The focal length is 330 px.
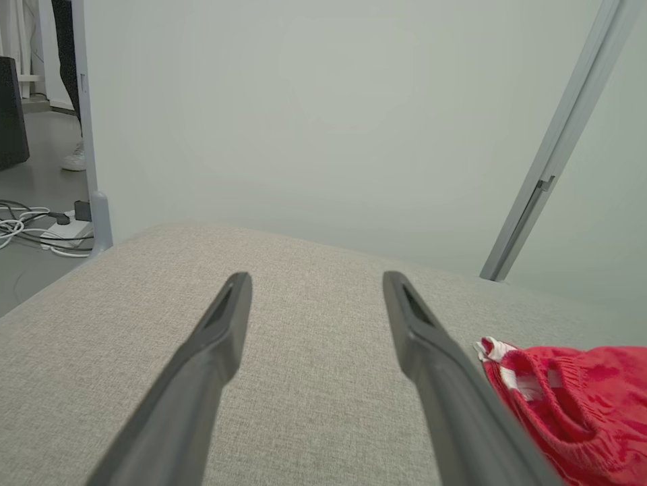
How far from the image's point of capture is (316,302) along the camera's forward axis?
34.1cm

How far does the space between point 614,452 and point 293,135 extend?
68.9 cm

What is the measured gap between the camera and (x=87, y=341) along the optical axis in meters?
0.25

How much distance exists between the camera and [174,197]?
81.7 centimetres

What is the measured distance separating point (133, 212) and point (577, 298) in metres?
1.15

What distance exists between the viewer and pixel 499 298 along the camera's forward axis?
1.408 feet

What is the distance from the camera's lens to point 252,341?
275 mm

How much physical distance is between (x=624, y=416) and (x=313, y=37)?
0.70m

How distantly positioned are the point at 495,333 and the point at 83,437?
0.36m

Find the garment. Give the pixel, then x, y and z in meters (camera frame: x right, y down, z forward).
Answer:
[580, 406], at (0.176, 0.111, 0.212)

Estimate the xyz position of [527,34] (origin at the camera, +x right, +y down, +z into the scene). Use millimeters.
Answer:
(374, -381, 598)

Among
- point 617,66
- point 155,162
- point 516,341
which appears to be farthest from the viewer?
point 155,162

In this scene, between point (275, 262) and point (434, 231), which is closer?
point (275, 262)

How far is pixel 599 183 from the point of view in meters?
0.69

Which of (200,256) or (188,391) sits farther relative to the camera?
(200,256)

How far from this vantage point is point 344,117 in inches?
27.31

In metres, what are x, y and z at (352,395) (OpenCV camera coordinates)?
(0.023, 0.114, 0.241)

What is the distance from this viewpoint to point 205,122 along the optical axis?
733mm
